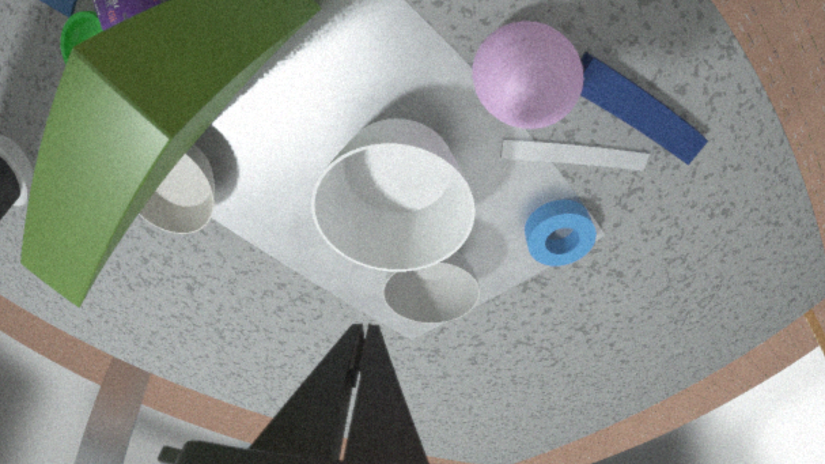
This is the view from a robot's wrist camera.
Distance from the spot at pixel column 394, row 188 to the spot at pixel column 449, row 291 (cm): 12
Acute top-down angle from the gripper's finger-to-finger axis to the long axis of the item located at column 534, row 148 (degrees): 1
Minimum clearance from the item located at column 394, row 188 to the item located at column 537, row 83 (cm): 4
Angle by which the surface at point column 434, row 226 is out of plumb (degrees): 12
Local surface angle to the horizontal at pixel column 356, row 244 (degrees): 79
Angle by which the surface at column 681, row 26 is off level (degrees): 0
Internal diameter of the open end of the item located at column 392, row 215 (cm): 11
